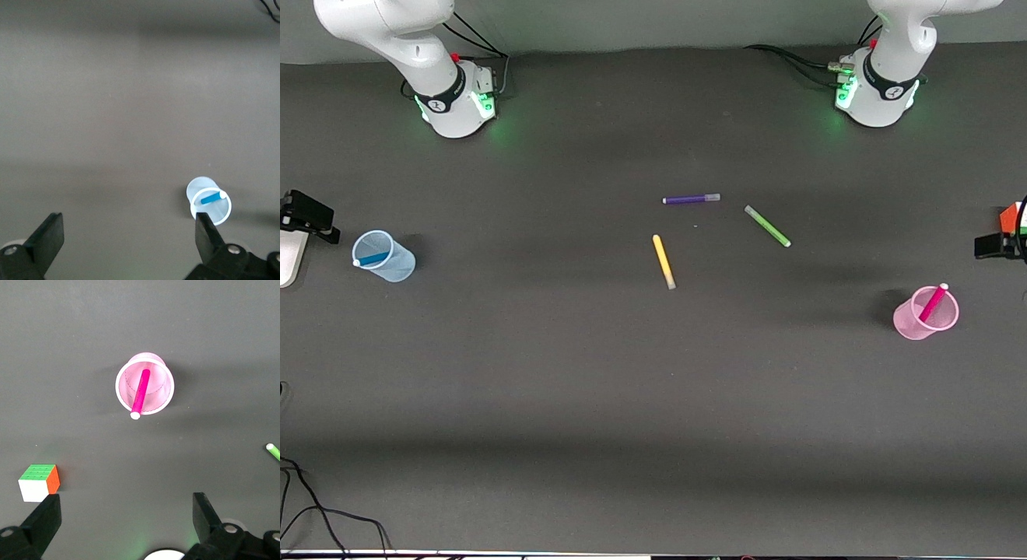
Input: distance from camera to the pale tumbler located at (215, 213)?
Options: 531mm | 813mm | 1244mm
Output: 531mm
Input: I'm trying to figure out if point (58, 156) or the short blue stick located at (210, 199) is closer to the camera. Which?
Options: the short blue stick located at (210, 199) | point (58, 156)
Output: the short blue stick located at (210, 199)
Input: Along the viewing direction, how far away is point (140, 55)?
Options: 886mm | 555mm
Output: 555mm
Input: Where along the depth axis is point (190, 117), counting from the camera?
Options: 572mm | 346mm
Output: 572mm
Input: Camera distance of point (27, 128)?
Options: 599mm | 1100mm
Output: 599mm
